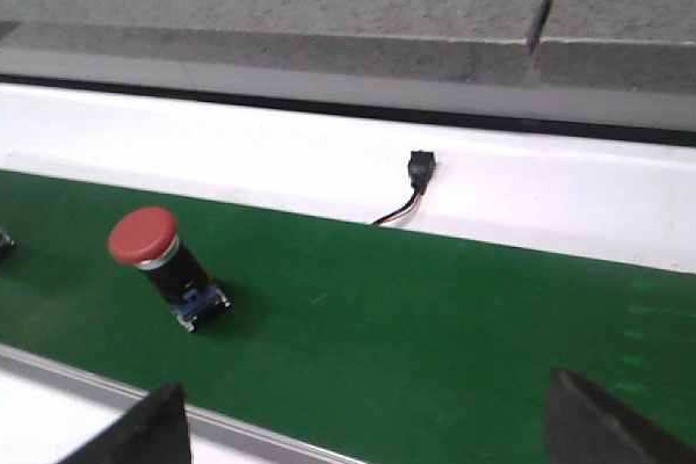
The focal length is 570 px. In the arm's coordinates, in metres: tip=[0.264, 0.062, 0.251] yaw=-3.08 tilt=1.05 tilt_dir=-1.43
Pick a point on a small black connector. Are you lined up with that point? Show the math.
Small black connector: at (422, 164)
Where the gripper would land, going straight down: below the image
Error right in the image ≈ 0.016 m
Error up in the image ≈ 0.313 m
Image right, in the arm's axes = (cos(yaw), sin(yaw)) = (cos(-3.08), sin(-3.08)) = (-0.998, -0.062)
Image up, in the arm's axes = (-sin(yaw), cos(yaw)) = (0.062, -0.998)
Move = error right · image right + error up · image up = 0.016 · (-0.998, -0.062) + 0.313 · (0.062, -0.998) = (0.003, -0.313) m
Target = tip + move = (0.264, 0.062) + (0.003, -0.313) = (0.267, -0.251) m
Length of the move = √(0.003² + (-0.313)²) = 0.313 m
Lined up (within 0.02 m)? 0.313 ≥ 0.02, so no
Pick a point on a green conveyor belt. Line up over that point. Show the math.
Green conveyor belt: at (396, 349)
Where the gripper would land, going straight down: below the image
Error right in the image ≈ -0.011 m
Error up in the image ≈ 0.114 m
Image right, in the arm's axes = (cos(yaw), sin(yaw)) = (cos(-3.08), sin(-3.08)) = (-0.998, -0.062)
Image up, in the arm's axes = (-sin(yaw), cos(yaw)) = (0.062, -0.998)
Move = error right · image right + error up · image up = -0.011 · (-0.998, -0.062) + 0.114 · (0.062, -0.998) = (0.018, -0.113) m
Target = tip + move = (0.264, 0.062) + (0.018, -0.113) = (0.282, -0.051) m
Length of the move = √(0.018² + (-0.113)²) = 0.114 m
Lined up already (within 0.02 m)? 0.114 ≥ 0.02, so no
